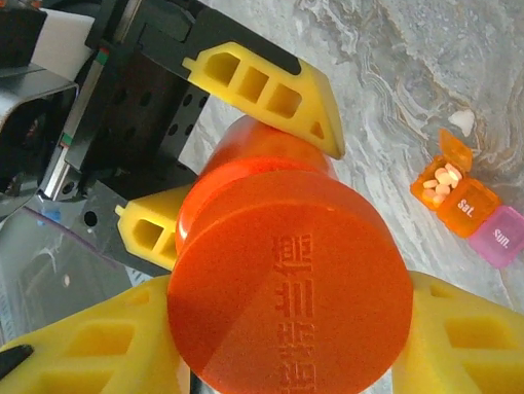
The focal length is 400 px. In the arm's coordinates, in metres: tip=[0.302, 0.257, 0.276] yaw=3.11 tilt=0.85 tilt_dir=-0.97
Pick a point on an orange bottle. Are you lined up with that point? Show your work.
Orange bottle: pixel (289, 293)
Spot straight below the gripper: (287, 299)
Gap right in the image ~ 0.011 m
Gap up in the image ~ 0.003 m
Image right, in the arm's axes = (cos(yaw), sin(yaw)) = (cos(3.11), sin(3.11)) = (-1.000, 0.032)
Image up, in the arm's axes = (-sin(yaw), cos(yaw)) = (-0.032, -1.000)
Move = gap right * image right + gap up * image up = 0.011 * (-1.000, 0.032) + 0.003 * (-0.032, -1.000) = (-0.011, -0.003) m
Goal = tip + move = (0.302, 0.257) + (-0.011, -0.003) = (0.291, 0.254) m
Length of the move = sqrt((-0.011)**2 + (-0.003)**2) = 0.011 m
Lined up (within 0.02 m)? 0.011 < 0.02, so yes
